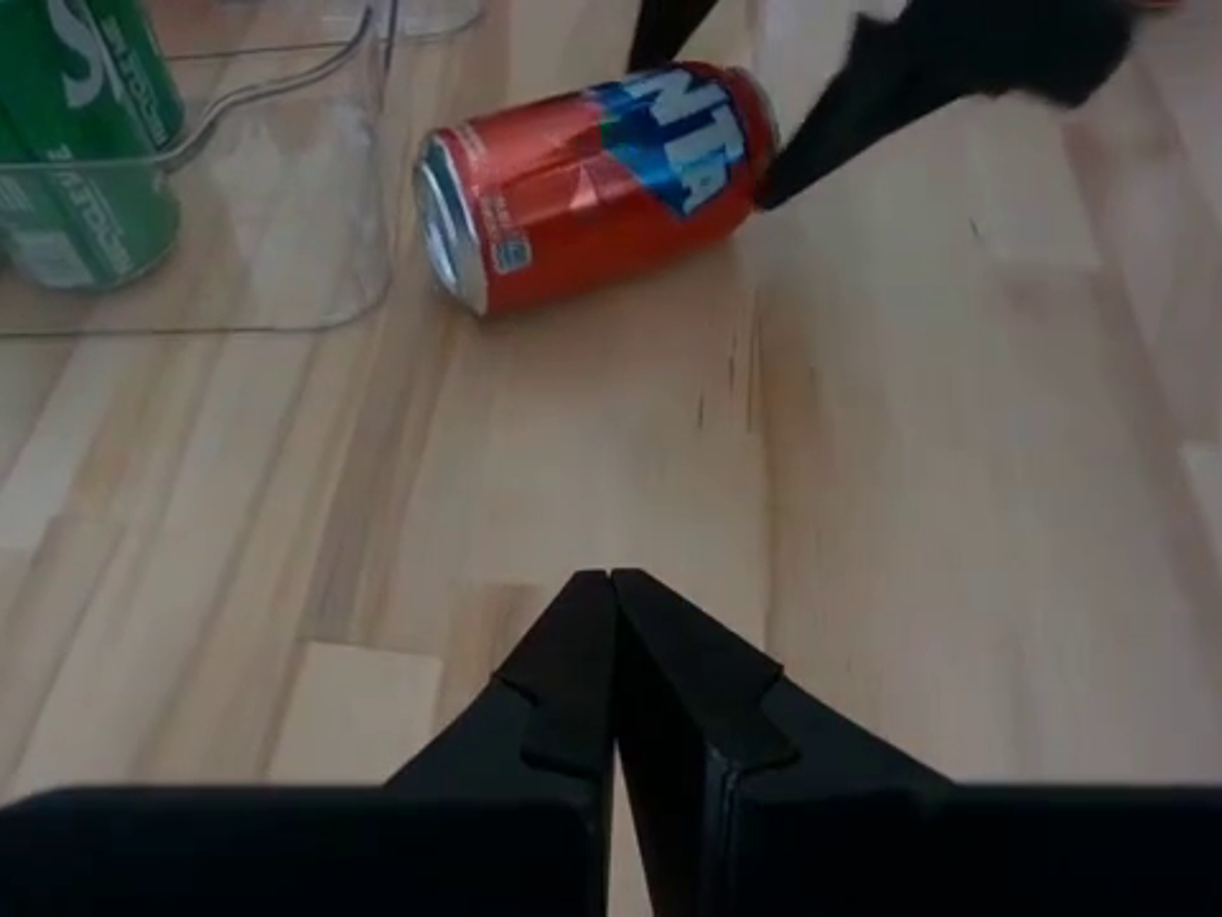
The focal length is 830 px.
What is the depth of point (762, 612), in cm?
24.9
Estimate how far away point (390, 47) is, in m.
0.405
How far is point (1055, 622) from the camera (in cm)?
24.4
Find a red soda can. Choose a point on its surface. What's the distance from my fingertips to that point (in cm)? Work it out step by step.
Where the fingertips would meet: pixel (601, 612), depth: about 11.0 cm
Red soda can: pixel (589, 182), depth: about 27.5 cm
Forward = object depth - fingertip depth = 27.5 - 11.0 = 16.5 cm
Right of the fingertips: about 1.1 cm
Down from the fingertips: about -11.5 cm
Total distance = sqrt(forward^2 + right^2 + down^2) = sqrt(16.5^2 + 1.1^2 + (-11.5)^2) = 20.1 cm
